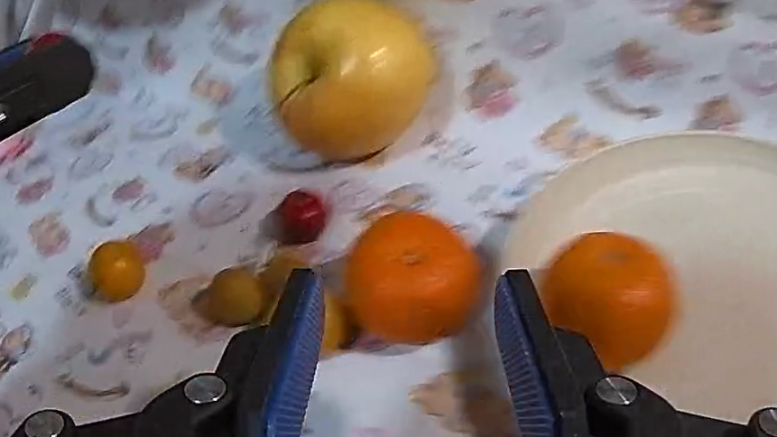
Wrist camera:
Suppose a straight sweep across the picture passes the yellow fruit @ (355, 67) and then the orange @ (605, 287). Does it end on the right or left side?
right
For a person standing opposite the camera and facing it, which side of the yellow fruit @ (355, 67) is the orange @ (605, 287) on from their point of view, right or left?
left
To lose sight of the cream plate @ (771, 242) as quickly as possible by panning, which way should the camera go, left or right?
left
If the cream plate @ (771, 242) were knocked straight sideways toward the farther of the photo's left and right edges, which edge would it head for, right or left?
left
Suppose the orange @ (605, 287) and the yellow fruit @ (355, 67) traded spots. Would the orange @ (605, 287) then be nearer the camera than the yellow fruit @ (355, 67)?
no
